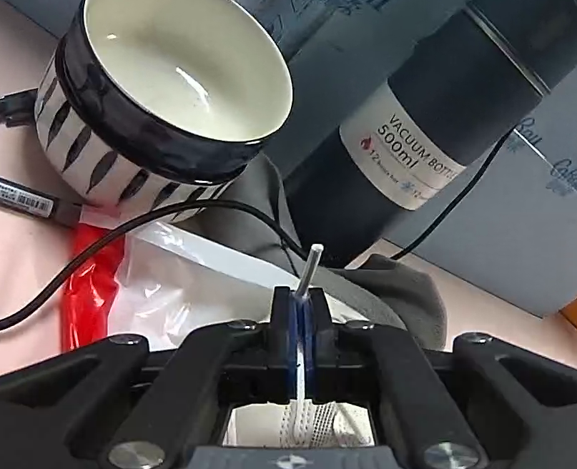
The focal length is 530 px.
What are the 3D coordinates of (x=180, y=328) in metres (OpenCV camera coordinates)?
(-0.047, 0.042, 0.229)

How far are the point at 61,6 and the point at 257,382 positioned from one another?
289 mm

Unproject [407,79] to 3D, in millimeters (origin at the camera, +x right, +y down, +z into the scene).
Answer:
(62, -79, 262)

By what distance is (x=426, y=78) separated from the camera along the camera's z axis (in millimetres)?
255

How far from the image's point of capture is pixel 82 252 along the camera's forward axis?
0.663 feet

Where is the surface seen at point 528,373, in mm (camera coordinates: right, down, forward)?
(43, 26, 89)

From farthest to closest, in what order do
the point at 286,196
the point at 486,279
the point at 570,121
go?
the point at 486,279
the point at 570,121
the point at 286,196

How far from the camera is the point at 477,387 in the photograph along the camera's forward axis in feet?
0.29

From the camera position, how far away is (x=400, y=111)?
0.26 m

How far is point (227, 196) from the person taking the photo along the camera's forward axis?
0.941 feet

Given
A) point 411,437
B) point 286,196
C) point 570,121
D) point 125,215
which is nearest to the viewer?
point 411,437

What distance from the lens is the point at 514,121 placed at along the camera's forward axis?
263 mm

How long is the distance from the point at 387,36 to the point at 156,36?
134mm

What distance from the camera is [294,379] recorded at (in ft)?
0.35

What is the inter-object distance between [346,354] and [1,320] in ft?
0.43

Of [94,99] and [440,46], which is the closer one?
[94,99]

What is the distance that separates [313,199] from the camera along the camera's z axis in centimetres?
30.1

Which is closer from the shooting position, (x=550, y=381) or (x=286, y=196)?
(x=550, y=381)

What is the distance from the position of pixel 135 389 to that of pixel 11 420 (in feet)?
0.10

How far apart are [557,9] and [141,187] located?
0.686 ft

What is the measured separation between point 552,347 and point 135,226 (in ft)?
1.71

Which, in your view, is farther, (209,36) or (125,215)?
(209,36)

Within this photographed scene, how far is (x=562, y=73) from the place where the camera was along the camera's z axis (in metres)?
0.24
